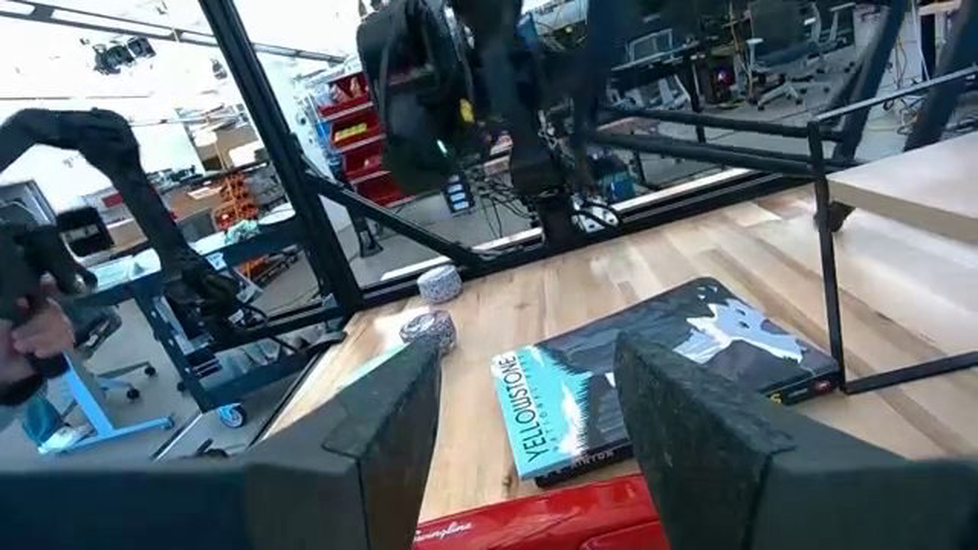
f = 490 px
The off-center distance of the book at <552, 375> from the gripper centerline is 4cm right.
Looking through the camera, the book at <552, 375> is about 40cm away.
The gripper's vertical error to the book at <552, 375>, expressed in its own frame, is 16cm down.
